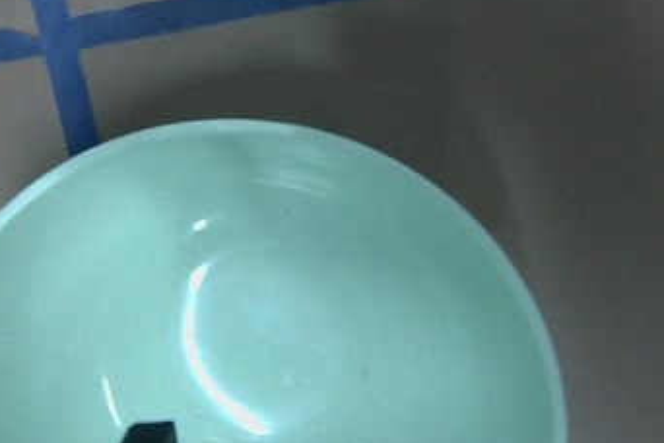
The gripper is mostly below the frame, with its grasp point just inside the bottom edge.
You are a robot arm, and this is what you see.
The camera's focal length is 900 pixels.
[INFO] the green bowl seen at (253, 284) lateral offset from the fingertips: left by 4.9 cm
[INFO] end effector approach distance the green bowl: 10.1 cm
